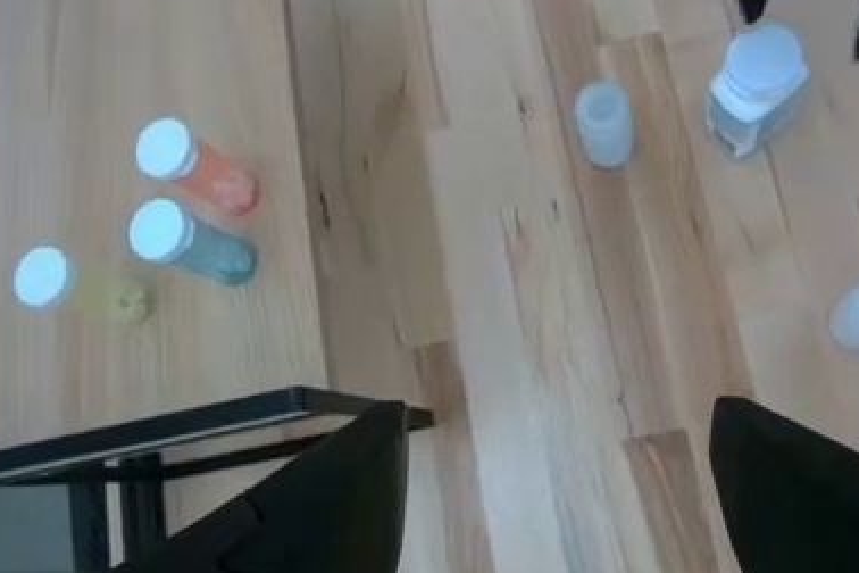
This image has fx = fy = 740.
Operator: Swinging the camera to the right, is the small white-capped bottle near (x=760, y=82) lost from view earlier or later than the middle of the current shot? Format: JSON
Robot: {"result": "later"}
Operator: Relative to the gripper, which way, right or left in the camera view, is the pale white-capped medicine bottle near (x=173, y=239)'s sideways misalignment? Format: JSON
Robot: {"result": "left"}
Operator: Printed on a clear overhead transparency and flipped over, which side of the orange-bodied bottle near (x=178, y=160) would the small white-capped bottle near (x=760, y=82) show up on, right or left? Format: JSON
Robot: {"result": "left"}
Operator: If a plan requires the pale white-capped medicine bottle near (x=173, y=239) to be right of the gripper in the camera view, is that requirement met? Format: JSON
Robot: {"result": "no"}
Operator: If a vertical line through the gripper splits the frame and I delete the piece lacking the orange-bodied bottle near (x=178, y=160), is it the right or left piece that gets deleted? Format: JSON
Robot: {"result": "right"}
